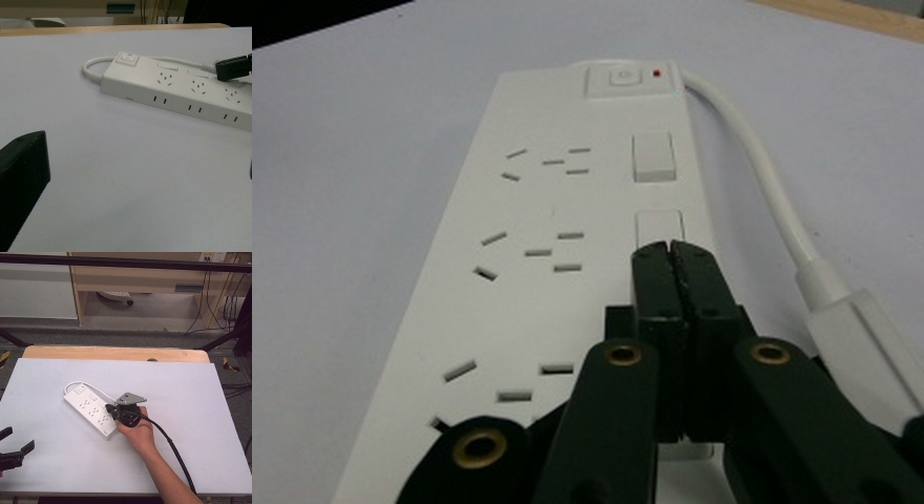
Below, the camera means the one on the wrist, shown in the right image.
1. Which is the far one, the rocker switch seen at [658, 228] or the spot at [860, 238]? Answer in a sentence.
Comparing the spot at [860, 238] and the rocker switch seen at [658, 228], the more distant object is the spot at [860, 238].
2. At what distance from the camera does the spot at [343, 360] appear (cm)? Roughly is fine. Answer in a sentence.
The range from the camera to the spot at [343, 360] is 15 centimetres.
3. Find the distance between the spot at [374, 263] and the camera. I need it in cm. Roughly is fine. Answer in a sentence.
Looking through the camera, the spot at [374, 263] is about 17 centimetres away.
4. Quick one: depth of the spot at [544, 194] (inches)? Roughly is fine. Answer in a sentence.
From the lens, the spot at [544, 194] is about 6 inches away.
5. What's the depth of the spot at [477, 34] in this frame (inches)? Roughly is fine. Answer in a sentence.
The spot at [477, 34] has a depth from the camera of 13 inches.
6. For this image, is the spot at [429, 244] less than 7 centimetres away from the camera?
no
